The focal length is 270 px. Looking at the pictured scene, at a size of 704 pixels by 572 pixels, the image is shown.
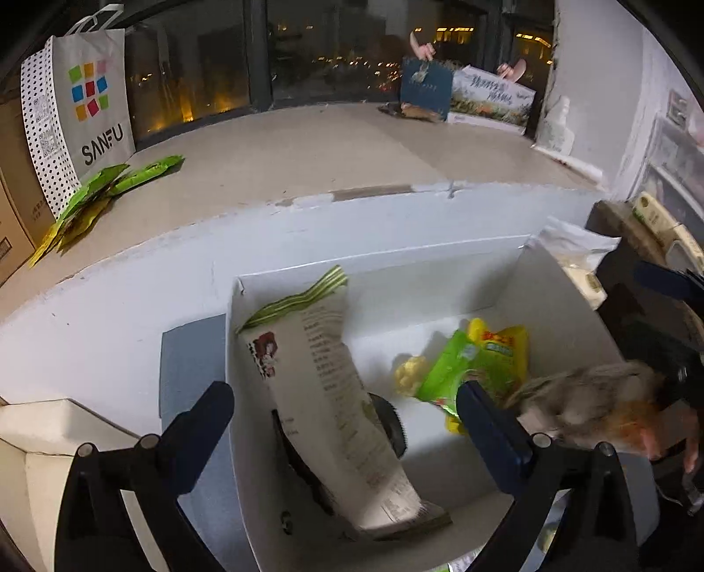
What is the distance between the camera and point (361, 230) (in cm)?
27.5

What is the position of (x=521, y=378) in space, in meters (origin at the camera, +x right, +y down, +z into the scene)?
(0.179, 0.076, 0.229)

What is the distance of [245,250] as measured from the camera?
0.248m

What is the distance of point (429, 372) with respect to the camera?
224mm

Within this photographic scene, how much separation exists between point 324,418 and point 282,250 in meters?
0.185

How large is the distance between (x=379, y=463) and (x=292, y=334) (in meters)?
0.088

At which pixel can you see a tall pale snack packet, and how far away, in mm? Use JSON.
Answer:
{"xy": [334, 396], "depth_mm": 132}

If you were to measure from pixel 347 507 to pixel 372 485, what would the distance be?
0.062 ft

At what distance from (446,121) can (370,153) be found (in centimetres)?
33.7

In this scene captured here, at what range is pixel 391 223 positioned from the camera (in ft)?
0.922

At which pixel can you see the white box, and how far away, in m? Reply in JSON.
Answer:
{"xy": [440, 259], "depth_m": 0.212}

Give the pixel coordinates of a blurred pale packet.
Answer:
(584, 400)

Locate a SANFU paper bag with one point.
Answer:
(88, 97)

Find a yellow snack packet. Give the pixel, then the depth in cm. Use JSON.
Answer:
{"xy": [506, 347], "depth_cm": 24.4}

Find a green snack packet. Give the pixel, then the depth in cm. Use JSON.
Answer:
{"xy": [452, 374], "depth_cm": 21.5}

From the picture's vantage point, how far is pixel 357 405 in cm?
14.9

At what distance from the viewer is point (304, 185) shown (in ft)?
0.813

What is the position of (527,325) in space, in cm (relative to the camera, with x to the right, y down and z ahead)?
(19.9, 2.3, 25.1)

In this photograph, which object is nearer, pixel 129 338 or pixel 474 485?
pixel 474 485

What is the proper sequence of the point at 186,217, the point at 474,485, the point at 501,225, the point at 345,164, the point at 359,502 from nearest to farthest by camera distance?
1. the point at 359,502
2. the point at 474,485
3. the point at 186,217
4. the point at 345,164
5. the point at 501,225

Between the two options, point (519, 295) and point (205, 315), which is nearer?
point (519, 295)

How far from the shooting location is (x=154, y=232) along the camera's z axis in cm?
20.7

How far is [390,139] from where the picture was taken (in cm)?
35.5
